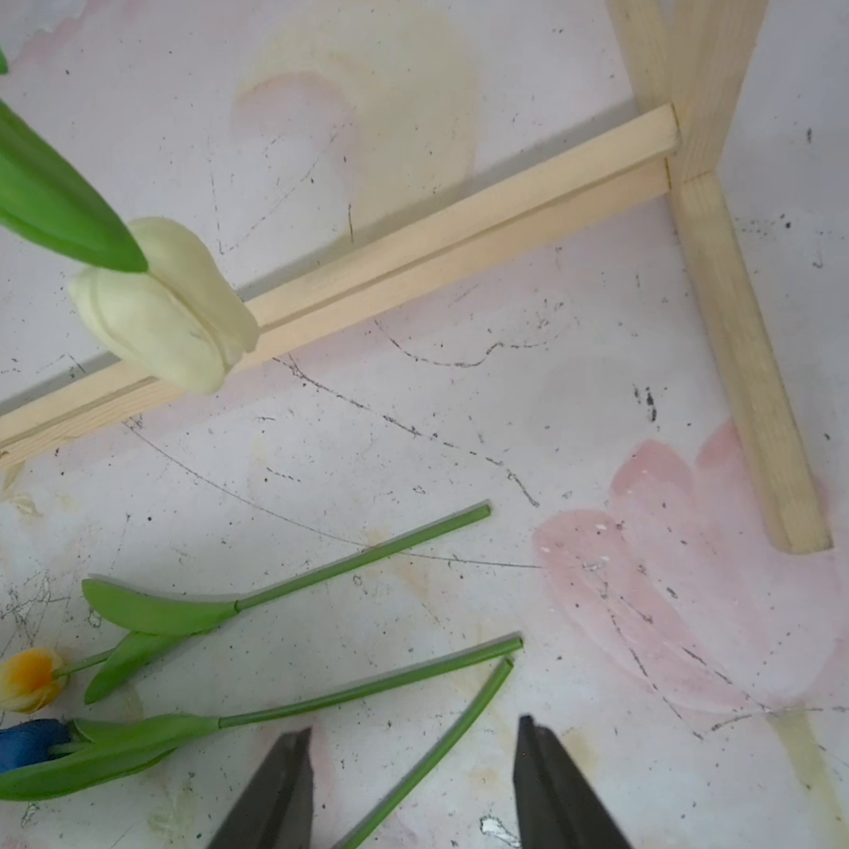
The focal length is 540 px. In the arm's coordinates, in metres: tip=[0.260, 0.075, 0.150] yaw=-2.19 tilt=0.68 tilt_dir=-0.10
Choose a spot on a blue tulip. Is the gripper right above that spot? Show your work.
Blue tulip: at (19, 745)
Going straight down, the gripper lands at: (534, 622)
Error right in the image ≈ -0.275 m
Error up in the image ≈ -0.077 m
Image right, in the arm's axes = (cos(yaw), sin(yaw)) = (cos(-2.19), sin(-2.19)) = (-0.580, -0.814)
Image up, in the arm's axes = (-sin(yaw), cos(yaw)) = (0.814, -0.580)
Move = error right × image right + error up × image up = -0.275 × (-0.580, -0.814) + (-0.077) × (0.814, -0.580) = (0.097, 0.269) m
Target = tip + move = (0.260, 0.075) + (0.097, 0.269) = (0.357, 0.344) m
Distance to move = √(0.097² + 0.269²) = 0.286 m
Lined up (within 0.02 m)? 0.286 ≥ 0.02, so no
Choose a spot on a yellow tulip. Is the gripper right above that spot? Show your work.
Yellow tulip: at (25, 686)
Going straight down, the gripper lands at: (534, 622)
Error right in the image ≈ -0.278 m
Error up in the image ≈ -0.049 m
Image right, in the arm's axes = (cos(yaw), sin(yaw)) = (cos(-2.19), sin(-2.19)) = (-0.580, -0.814)
Image up, in the arm's axes = (-sin(yaw), cos(yaw)) = (0.814, -0.580)
Move = error right × image right + error up × image up = -0.278 × (-0.580, -0.814) + (-0.049) × (0.814, -0.580) = (0.121, 0.255) m
Target = tip + move = (0.260, 0.075) + (0.121, 0.255) = (0.381, 0.330) m
Distance to move = √(0.121² + 0.255²) = 0.282 m
Lined up (within 0.02 m)? 0.282 ≥ 0.02, so no
